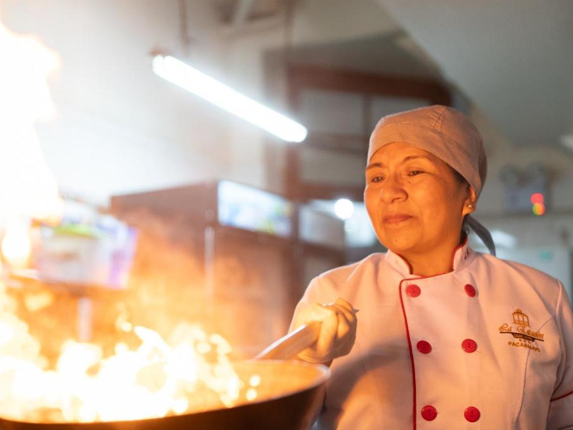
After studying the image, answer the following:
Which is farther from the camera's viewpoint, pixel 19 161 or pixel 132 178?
pixel 132 178

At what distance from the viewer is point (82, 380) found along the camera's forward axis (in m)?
1.25

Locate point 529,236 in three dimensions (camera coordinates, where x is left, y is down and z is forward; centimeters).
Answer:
(-186, 16, 578)

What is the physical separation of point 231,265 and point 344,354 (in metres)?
3.49

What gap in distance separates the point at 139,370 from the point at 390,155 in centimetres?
79

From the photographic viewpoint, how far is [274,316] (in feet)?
17.7

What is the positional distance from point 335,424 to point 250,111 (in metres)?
2.70

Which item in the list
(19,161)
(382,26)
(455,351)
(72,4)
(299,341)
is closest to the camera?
(299,341)

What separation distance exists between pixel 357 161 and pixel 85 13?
2.50m

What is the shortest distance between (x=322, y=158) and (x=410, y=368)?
473cm

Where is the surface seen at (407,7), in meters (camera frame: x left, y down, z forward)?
(-0.48, -0.83, 3.01)

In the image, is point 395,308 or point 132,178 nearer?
point 395,308

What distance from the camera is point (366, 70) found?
21.2 ft

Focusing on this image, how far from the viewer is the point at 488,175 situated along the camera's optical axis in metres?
6.26

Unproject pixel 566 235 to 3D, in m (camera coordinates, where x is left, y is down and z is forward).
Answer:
(-2.10, 0.15, 5.67)

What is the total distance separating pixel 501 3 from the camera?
115 inches

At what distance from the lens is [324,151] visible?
20.3 feet

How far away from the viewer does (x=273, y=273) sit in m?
5.38

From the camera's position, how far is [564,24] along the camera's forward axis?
3.06m

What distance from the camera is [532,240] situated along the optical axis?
5.76 m

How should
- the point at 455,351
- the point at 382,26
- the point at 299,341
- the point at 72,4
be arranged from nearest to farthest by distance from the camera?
the point at 299,341, the point at 455,351, the point at 72,4, the point at 382,26

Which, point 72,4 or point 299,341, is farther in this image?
point 72,4

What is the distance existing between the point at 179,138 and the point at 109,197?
1.03 metres
